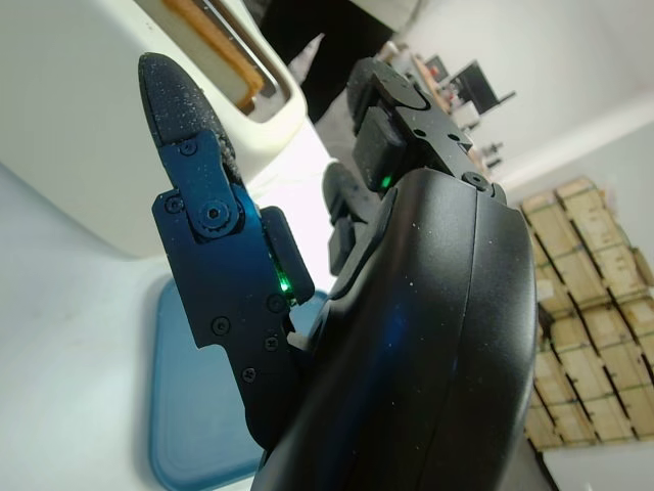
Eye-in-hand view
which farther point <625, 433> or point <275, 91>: Point <625, 433>
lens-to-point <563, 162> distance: 3.2m
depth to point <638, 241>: 3.1m
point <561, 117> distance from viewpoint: 3.2m
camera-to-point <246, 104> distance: 0.2m
